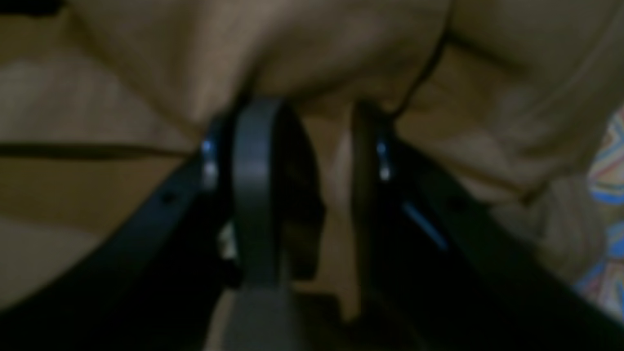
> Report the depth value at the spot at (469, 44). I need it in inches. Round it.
It's about 4 inches away.
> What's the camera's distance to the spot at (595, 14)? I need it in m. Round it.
Around 0.11 metres.
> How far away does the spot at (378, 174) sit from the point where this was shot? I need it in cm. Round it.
Looks like 9 centimetres.
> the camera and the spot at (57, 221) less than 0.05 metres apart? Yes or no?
No
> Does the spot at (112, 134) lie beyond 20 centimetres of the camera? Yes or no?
No
